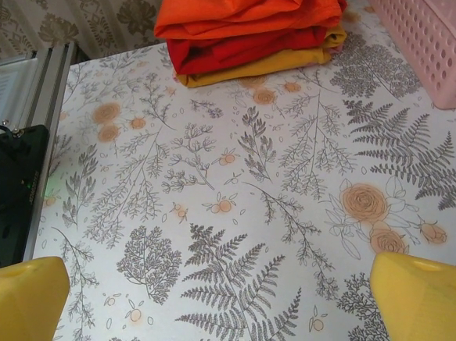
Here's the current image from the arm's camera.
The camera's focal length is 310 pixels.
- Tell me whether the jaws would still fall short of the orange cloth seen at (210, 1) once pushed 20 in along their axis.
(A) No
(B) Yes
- A
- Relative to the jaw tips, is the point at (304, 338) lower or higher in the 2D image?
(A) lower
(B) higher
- A
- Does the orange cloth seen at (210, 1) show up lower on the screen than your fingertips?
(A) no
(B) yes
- A
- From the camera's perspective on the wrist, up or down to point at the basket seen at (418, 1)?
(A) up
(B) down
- A
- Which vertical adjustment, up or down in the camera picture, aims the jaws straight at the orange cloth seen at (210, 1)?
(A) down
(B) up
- B
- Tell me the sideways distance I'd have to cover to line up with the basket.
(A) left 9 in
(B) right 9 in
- B
